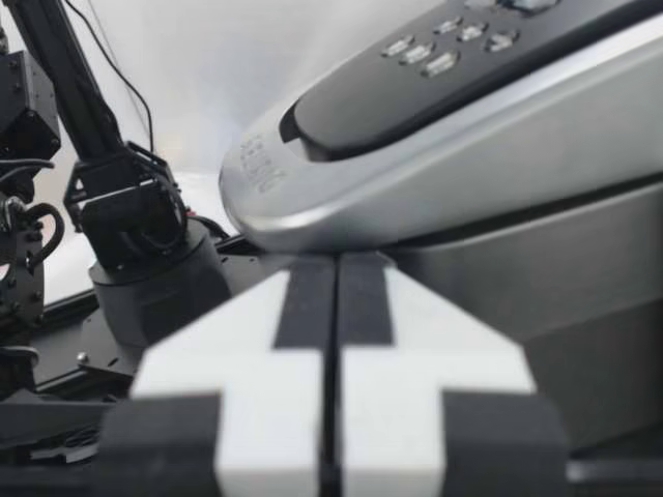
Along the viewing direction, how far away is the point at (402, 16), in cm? 76.2 centimetres.
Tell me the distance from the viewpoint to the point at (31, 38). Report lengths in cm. 41.5 centimetres.
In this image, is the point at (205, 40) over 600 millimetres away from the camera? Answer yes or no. Yes.
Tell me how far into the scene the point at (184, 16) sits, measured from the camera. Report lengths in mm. 790 millimetres.
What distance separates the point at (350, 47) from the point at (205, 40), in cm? 17.8 centimetres.
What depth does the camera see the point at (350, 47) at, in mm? 792 millimetres.
